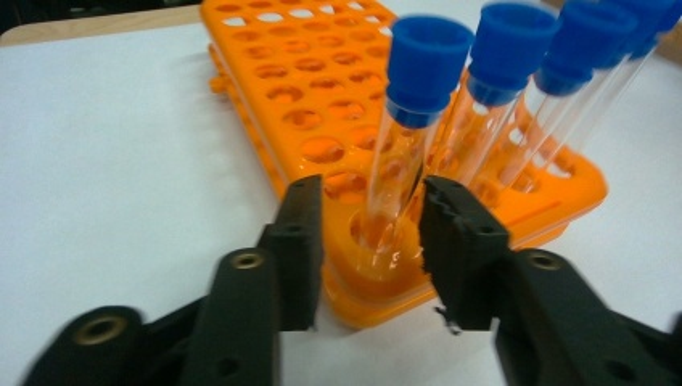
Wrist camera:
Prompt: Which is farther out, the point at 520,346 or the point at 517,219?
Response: The farther one is the point at 517,219.

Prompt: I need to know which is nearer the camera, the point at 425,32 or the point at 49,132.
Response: That's the point at 425,32.

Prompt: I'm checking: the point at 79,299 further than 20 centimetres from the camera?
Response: nope

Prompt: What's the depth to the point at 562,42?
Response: Estimated at 8.5 centimetres.

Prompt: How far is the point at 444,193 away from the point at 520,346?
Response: I get 3.7 centimetres.

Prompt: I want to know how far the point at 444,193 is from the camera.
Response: About 8.8 centimetres from the camera.

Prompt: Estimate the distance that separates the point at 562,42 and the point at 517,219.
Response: The distance is about 6.4 centimetres.

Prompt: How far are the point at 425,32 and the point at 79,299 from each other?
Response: Estimated: 16.8 centimetres.

